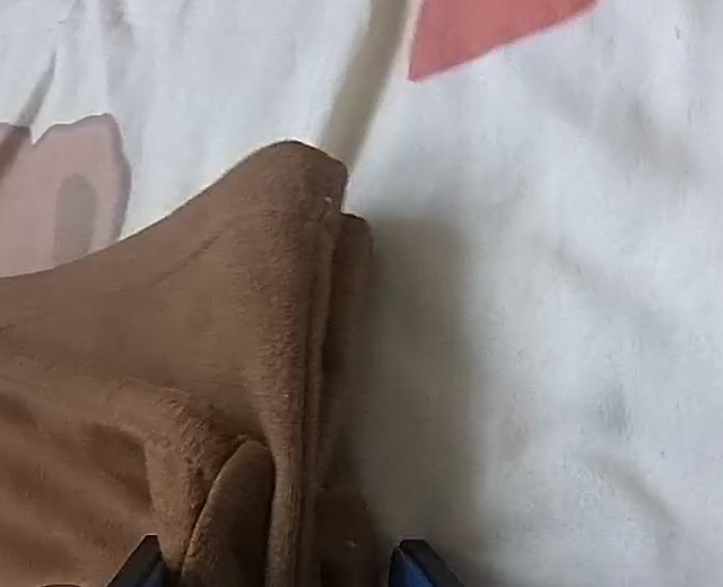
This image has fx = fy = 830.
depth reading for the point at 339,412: 6.9 in
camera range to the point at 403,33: 8.2 in
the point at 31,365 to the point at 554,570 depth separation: 1.5 in
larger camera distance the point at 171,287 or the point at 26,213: the point at 26,213
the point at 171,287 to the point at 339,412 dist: 1.7 in
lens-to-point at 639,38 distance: 6.7 in
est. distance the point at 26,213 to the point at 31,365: 4.1 in
